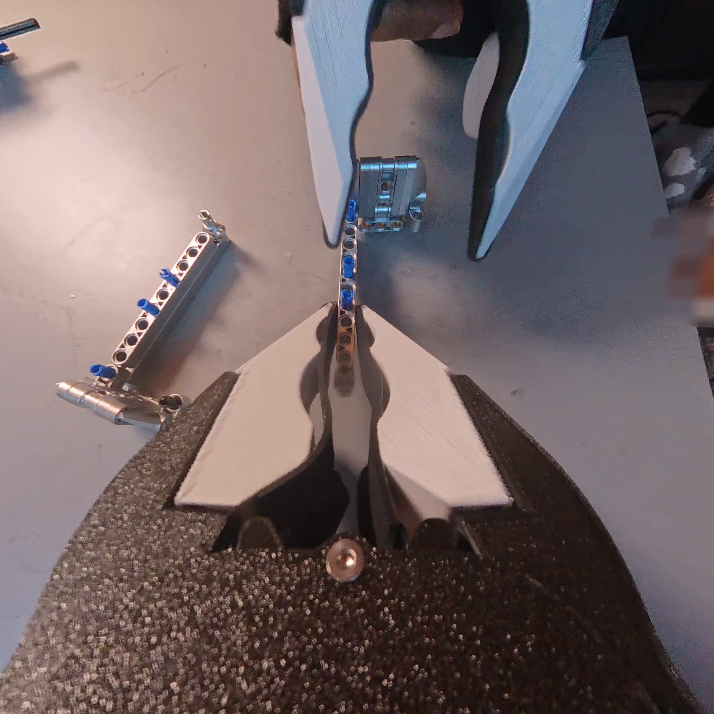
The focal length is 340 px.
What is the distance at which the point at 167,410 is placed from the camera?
13.6 cm

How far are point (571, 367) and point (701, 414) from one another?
0.196 ft

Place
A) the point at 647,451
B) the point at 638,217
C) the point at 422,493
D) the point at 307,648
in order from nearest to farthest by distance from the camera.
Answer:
the point at 307,648 < the point at 422,493 < the point at 647,451 < the point at 638,217

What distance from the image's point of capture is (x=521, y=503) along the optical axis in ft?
0.216

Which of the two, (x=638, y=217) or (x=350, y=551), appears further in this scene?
(x=638, y=217)

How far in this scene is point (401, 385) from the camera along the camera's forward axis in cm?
9.3

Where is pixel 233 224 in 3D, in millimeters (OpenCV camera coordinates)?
(-66, -71, 177)

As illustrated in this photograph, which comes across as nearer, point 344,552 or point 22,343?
point 344,552

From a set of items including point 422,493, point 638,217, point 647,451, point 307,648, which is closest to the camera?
point 307,648

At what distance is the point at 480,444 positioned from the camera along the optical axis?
0.254 ft

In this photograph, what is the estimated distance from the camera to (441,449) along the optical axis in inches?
2.99

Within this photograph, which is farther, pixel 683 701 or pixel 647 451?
pixel 647 451

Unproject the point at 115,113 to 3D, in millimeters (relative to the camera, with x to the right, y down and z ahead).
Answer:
(-142, -143, 191)

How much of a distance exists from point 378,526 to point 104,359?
0.149 metres

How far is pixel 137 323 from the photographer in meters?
0.149

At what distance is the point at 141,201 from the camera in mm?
179

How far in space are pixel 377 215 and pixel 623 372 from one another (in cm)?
13.9

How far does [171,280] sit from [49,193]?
105 millimetres

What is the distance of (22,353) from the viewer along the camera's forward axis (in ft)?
0.524

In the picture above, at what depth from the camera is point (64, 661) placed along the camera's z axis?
0.045 metres

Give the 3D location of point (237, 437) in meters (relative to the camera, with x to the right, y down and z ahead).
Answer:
(-0.027, 0.018, 0.077)

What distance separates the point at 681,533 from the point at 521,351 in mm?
97

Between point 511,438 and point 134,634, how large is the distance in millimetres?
75
